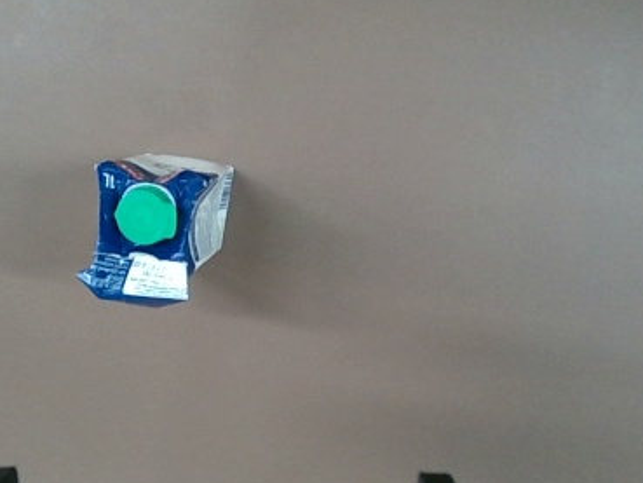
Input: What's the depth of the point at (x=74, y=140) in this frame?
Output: About 0.543 metres from the camera.
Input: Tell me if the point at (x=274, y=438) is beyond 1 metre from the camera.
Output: No.
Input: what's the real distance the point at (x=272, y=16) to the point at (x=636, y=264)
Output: That's roughly 0.368 metres.
